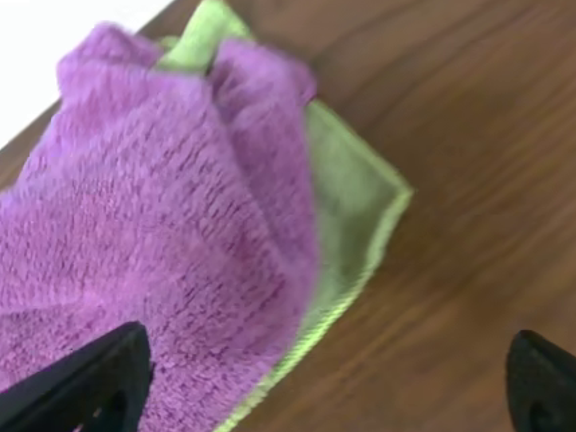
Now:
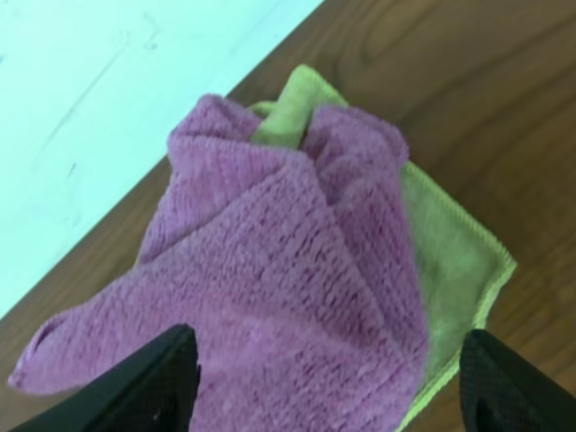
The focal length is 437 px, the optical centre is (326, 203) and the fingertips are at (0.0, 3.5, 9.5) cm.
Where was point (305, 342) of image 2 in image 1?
[188, 264]
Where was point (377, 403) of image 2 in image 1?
[261, 322]
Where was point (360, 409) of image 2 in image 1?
[243, 331]
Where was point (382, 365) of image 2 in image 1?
[266, 279]
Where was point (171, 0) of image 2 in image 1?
out of view
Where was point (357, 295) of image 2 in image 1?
[242, 207]
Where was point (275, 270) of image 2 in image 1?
[156, 182]
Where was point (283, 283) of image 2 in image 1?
[164, 196]
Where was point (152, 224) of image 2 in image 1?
[32, 155]
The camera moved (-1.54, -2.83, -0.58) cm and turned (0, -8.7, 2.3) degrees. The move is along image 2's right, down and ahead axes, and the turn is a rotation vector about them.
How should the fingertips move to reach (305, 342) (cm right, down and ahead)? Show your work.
In image 1: (188, 264)
Lens distortion: small
Without the rotation = (188, 264) rotated by (0, 8.7, -2.3) degrees = (261, 266)
Parallax in y = 266 - 342 = -76 px
Pixels from centre = 266 - 203 = 63 px
Depth = (focal length * move down - pixels from centre * move ahead) / parallax = (437 * (-2.83) - 63 * (-0.58)) / (-76) = (-1236.71 - (-36.54)) / (-76) = -1200.17 / (-76) = 15.8 cm
Right of the camera = (x - centre x) * depth / focal length = (305 - 326) * 15.8 / 437 = -0.8 cm
Down from the camera = (y - centre y) * depth / focal length = (342 - 203) * 15.8 / 437 = 5.0 cm
From the fingertips = (right, down, depth) - fingertips = (-0.8, 5.0, 15.8) - (0.0, 3.5, 9.5) = (-0.8, 1.5, 6.3) cm
Between the fingers? no
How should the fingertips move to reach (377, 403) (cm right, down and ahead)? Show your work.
In image 1: (261, 322)
Lens distortion: small
Without the rotation = (261, 322) rotated by (0, 8.7, -2.3) degrees = (333, 322)
Parallax in y = 322 - 403 = -81 px
Pixels from centre = 322 - 203 = 119 px
Depth = (focal length * move down - pixels from centre * move ahead) / parallax = (437 * (-2.83) - 119 * (-0.58)) / (-81) = (-1236.71 - (-69.02)) / (-81) = -1167.69 / (-81) = 14.4 cm
Right of the camera = (x - centre x) * depth / focal length = (377 - 326) * 14.4 / 437 = 1.7 cm
Down from the camera = (y - centre y) * depth / focal length = (403 - 203) * 14.4 / 437 = 6.6 cm
From the fingertips = (right, down, depth) - fingertips = (1.7, 6.6, 14.4) - (0.0, 3.5, 9.5) = (1.7, 3.1, 4.9) cm
Between the fingers? no
